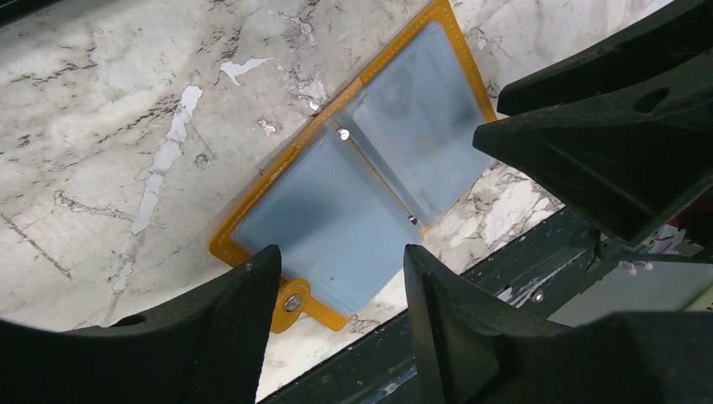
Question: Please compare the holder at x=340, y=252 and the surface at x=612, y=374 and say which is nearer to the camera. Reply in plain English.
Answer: When the holder at x=340, y=252 and the surface at x=612, y=374 are compared by distance to the camera, the closer is the surface at x=612, y=374.

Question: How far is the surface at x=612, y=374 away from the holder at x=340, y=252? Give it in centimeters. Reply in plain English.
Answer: The direct distance between the surface at x=612, y=374 and the holder at x=340, y=252 works out to 15.5 cm.

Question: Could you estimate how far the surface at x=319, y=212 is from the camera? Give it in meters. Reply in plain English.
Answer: Measured from the camera, the surface at x=319, y=212 is 0.171 m away.

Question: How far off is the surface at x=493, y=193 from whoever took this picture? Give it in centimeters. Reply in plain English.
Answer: The range from the camera to the surface at x=493, y=193 is 25.1 cm.

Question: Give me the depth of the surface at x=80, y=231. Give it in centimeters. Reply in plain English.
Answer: The camera is separated from the surface at x=80, y=231 by 13.6 cm.

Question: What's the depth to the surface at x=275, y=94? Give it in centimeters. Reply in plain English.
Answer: Along the camera's viewing axis, the surface at x=275, y=94 is 15.3 cm out.

